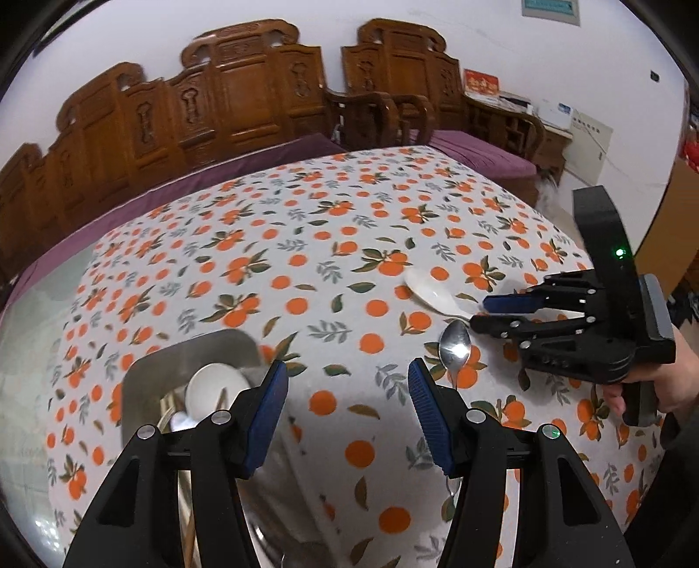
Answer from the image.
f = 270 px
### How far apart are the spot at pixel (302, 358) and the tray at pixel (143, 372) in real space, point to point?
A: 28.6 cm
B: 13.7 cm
B

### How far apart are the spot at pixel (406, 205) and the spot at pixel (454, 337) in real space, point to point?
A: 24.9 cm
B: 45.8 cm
A

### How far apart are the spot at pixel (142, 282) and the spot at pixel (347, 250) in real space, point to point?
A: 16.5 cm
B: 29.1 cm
B

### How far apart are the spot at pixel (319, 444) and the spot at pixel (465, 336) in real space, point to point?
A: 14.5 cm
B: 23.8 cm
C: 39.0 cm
A

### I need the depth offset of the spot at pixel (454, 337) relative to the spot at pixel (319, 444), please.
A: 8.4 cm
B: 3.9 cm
B

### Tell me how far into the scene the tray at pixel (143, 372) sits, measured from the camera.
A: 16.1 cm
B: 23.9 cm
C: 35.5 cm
A

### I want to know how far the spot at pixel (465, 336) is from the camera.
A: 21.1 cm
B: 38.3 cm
A

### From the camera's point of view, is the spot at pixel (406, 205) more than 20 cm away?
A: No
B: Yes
B

